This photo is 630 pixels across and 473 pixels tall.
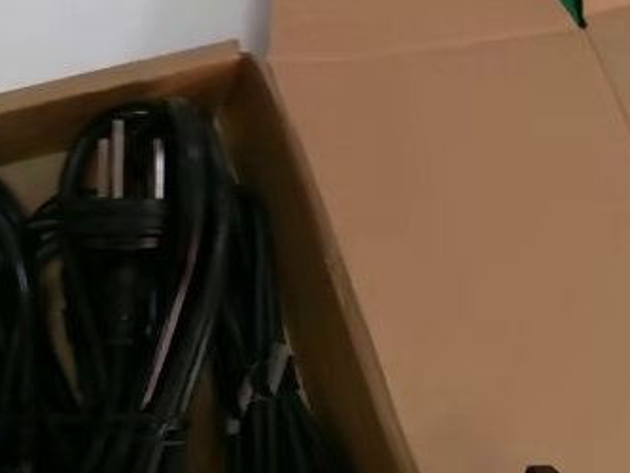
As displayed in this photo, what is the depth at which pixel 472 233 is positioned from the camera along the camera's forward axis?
273 millimetres

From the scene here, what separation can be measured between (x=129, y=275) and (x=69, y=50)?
105 millimetres

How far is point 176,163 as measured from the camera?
0.672 feet

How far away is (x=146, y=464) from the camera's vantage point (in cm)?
18.8

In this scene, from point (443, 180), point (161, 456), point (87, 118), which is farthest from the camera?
point (443, 180)

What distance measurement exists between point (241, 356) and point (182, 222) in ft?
0.18

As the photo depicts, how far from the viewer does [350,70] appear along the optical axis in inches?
10.38

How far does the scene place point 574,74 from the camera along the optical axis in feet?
1.05

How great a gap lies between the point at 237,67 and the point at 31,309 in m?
0.10

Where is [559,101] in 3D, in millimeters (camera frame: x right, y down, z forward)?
(99, -55, 310)

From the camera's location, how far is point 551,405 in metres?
0.27

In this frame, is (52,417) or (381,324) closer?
(52,417)

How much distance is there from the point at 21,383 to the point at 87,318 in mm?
35

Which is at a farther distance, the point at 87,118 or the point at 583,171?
the point at 583,171

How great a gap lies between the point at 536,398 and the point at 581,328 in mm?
35

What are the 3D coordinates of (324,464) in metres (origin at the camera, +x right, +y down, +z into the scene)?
(0.002, 0.073, 0.246)

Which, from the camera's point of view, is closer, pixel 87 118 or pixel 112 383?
pixel 112 383

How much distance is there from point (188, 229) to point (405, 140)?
10.1cm

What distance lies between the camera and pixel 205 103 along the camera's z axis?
0.839ft

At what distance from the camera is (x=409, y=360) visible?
0.25m

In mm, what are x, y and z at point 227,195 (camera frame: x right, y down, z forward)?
(-25, -12, 211)

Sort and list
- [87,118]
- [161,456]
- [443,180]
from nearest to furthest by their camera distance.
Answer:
1. [161,456]
2. [87,118]
3. [443,180]

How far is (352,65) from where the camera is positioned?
0.27m
